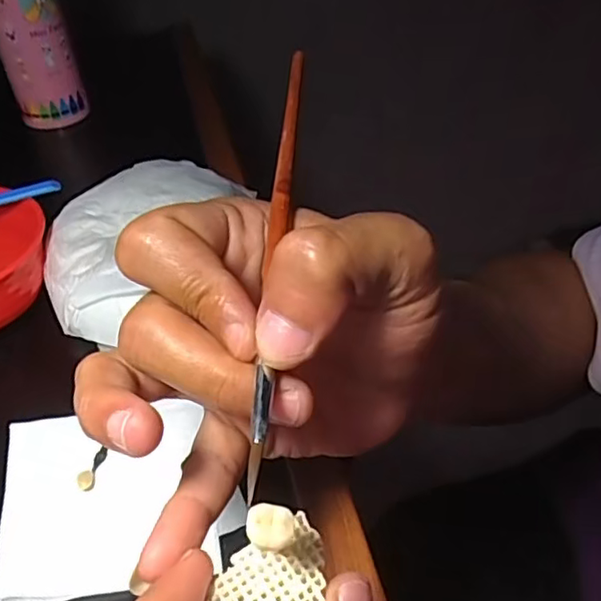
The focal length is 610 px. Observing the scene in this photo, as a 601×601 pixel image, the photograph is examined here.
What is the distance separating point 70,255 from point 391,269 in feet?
0.813

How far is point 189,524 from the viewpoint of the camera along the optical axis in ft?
0.517

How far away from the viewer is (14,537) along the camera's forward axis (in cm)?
25.7

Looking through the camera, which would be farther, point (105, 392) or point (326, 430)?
point (326, 430)

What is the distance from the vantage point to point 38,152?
58.2cm

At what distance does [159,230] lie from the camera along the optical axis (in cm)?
16.9

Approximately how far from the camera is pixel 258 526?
0.448ft

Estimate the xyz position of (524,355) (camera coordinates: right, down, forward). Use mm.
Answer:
(114, 30, 317)

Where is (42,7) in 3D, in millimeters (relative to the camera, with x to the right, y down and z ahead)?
(-212, -237, 512)

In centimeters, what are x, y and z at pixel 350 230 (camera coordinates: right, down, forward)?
(1.2, -1.7, 15.9)

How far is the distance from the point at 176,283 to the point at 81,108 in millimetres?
469

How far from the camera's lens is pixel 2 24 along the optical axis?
50.8 cm

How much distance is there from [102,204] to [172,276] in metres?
0.241

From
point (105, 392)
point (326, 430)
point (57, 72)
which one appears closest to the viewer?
point (105, 392)

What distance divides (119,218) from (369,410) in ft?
0.763

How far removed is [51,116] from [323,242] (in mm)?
496

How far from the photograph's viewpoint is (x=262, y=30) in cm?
62.5

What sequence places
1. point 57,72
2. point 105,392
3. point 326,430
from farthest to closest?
1. point 57,72
2. point 326,430
3. point 105,392

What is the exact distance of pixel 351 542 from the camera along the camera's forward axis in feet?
0.821

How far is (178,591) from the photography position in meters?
0.136

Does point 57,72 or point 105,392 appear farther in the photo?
point 57,72
